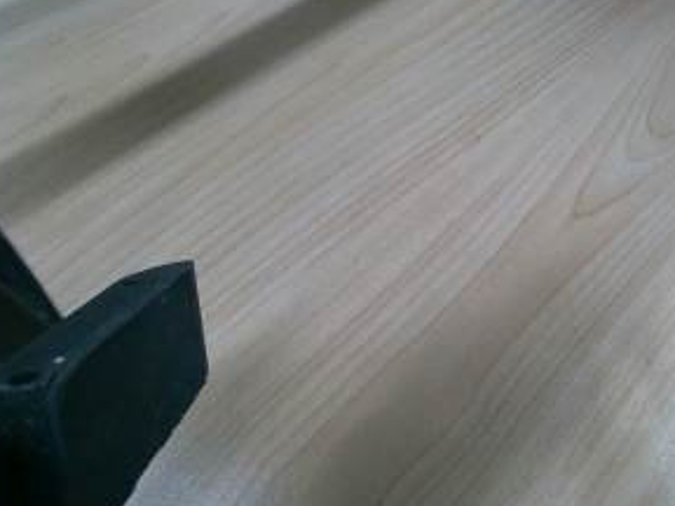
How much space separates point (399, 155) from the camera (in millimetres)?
176

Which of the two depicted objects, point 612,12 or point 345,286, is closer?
point 345,286

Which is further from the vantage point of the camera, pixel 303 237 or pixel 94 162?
pixel 94 162

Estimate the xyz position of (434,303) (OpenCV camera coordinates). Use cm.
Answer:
(2.6, 1.4, 13.6)

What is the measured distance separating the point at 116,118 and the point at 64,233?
0.217 feet

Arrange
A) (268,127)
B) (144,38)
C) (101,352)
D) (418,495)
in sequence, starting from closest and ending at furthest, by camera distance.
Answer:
(101,352) < (418,495) < (268,127) < (144,38)

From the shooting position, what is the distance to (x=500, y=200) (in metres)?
0.15

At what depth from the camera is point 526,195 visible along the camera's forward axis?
15.2cm

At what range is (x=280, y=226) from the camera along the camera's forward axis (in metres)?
0.17

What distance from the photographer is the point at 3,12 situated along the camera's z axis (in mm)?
333

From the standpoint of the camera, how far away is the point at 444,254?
14.5 cm

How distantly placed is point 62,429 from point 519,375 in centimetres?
9.4

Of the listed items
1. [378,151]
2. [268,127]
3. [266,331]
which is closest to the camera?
[266,331]

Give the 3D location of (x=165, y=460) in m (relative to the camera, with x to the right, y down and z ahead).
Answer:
(-0.040, 0.049, 0.125)

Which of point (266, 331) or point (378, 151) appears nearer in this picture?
point (266, 331)

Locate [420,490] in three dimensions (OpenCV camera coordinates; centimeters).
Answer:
(1.8, 5.1, 10.7)

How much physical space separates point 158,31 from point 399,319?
0.733 ft

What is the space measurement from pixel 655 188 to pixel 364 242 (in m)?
0.09

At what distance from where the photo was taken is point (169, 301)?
8.8 centimetres

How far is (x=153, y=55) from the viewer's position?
10.26 inches

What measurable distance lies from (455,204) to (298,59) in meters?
0.12

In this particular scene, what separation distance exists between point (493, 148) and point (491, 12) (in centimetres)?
9.6

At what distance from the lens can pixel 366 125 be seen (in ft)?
0.62
